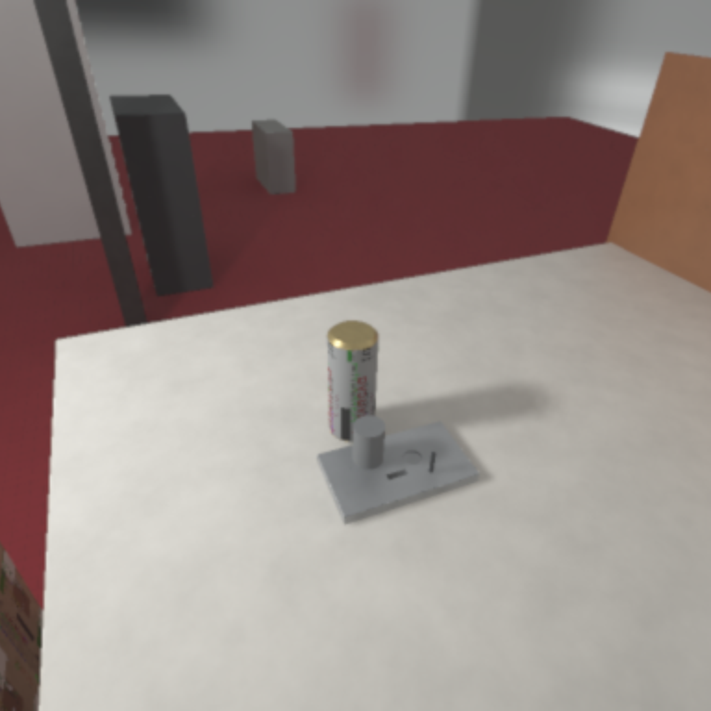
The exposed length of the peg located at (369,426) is 0.046 metres.
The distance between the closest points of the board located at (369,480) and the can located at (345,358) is 0.009 metres.
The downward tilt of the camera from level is 35°.
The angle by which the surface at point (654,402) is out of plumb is 90°.
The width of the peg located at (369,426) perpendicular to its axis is 0.032 metres.
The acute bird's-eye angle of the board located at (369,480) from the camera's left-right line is 21°.
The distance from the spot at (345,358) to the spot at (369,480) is 0.127 metres.
